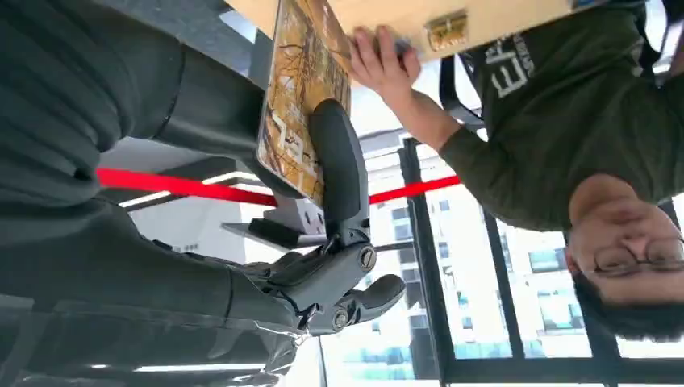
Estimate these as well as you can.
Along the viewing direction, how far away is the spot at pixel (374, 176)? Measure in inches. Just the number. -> 161.9
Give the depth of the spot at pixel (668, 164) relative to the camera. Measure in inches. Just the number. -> 27.4
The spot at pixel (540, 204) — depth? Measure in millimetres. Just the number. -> 774
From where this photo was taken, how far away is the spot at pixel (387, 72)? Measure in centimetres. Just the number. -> 56.2
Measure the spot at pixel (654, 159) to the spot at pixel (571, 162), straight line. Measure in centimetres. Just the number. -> 14.5
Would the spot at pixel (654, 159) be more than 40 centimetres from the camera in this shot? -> Yes.
